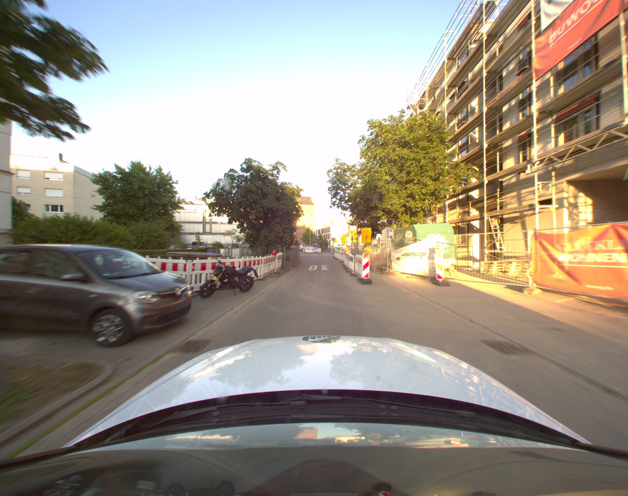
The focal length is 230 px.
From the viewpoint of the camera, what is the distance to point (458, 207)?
15.9m

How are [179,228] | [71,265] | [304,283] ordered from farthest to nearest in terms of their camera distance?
[179,228]
[304,283]
[71,265]

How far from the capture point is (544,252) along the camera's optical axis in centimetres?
709

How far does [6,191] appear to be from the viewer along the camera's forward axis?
12129mm

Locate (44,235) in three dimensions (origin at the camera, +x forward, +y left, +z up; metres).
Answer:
(10.26, 11.97, 0.47)

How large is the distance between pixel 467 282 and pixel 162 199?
98.9ft

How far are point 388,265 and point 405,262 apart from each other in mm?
4461

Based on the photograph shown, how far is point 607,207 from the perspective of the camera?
1004cm

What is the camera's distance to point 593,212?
33.0 ft

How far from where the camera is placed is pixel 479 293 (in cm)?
742

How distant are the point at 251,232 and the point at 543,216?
17.2 meters

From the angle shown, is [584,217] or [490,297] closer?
[490,297]

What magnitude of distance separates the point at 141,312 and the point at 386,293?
6.50 m

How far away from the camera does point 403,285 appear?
9.36 metres

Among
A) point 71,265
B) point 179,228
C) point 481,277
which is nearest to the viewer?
point 71,265

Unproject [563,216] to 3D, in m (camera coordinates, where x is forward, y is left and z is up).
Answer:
(10.12, -10.55, 1.29)

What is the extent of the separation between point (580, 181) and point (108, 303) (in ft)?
53.3

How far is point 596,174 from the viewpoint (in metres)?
9.33

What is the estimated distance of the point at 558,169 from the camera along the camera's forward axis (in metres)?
10.3

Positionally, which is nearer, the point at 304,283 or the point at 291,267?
the point at 304,283

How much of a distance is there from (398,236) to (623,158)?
8.76 metres

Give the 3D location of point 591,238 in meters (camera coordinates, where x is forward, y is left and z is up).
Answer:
(5.94, -6.91, 0.19)

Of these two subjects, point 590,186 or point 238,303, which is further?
point 590,186
